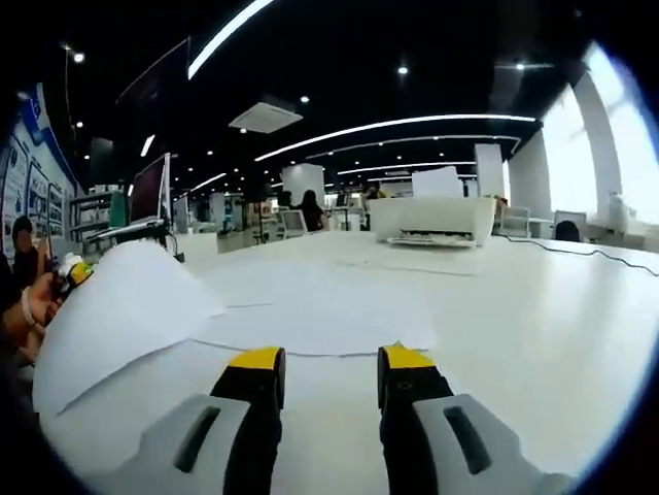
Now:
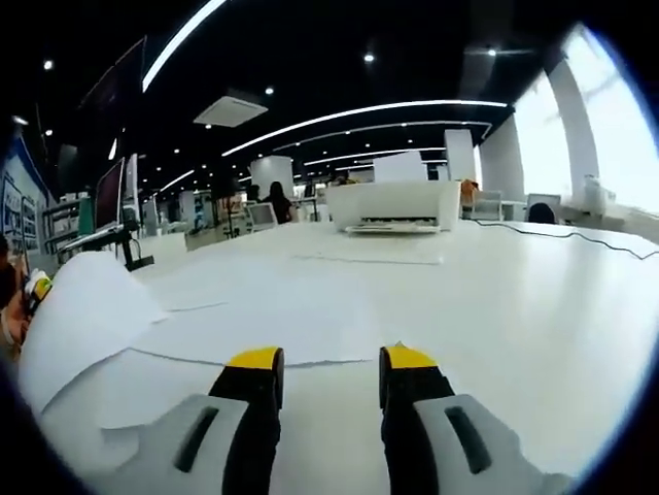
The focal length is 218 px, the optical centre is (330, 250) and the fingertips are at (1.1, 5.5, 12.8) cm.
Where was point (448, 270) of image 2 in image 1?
[478, 283]
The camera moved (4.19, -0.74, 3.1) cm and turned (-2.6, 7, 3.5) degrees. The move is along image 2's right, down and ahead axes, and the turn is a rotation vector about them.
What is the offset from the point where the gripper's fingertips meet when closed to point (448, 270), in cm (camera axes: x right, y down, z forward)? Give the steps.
In image 1: (478, 283)
Lens distortion: too large to triangulate
Estimated depth ≈ 28.6 cm
Right of the camera ≈ 17.4 cm
Down from the camera ≈ 2.9 cm
Offset = (right, down, depth) - fingertips = (17.4, 2.9, 28.6) - (1.1, 5.5, 12.8) = (16.3, -2.6, 15.8) cm
Between the fingers? no
